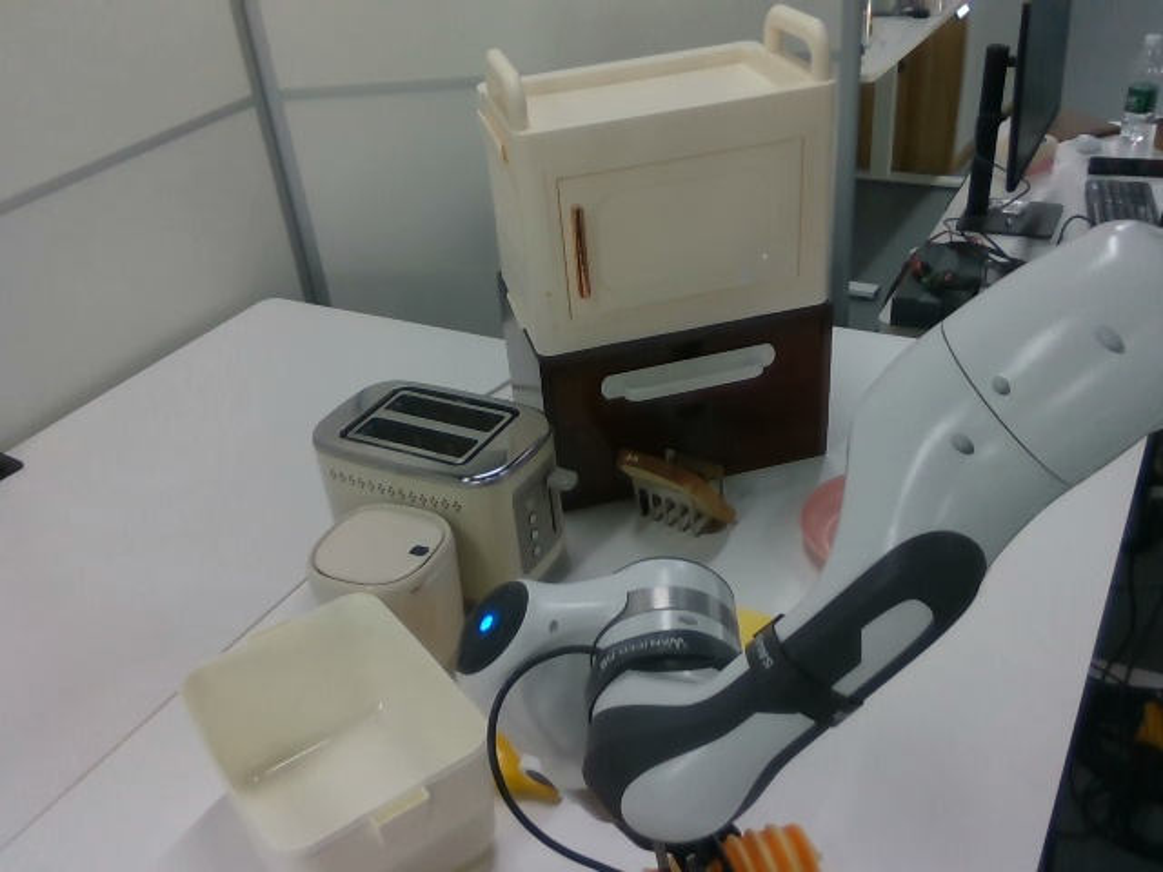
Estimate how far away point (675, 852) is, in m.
0.790
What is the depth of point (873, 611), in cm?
55.6
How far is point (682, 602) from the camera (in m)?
0.673
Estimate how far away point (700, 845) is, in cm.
79.4
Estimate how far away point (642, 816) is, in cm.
60.9
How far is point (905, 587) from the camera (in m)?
0.551
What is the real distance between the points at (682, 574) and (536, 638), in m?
0.099
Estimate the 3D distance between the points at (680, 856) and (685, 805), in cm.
21.7
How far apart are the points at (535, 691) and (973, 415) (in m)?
0.309
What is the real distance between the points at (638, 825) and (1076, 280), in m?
0.366
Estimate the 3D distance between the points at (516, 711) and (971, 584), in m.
0.287
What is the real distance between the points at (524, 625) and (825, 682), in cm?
19.1
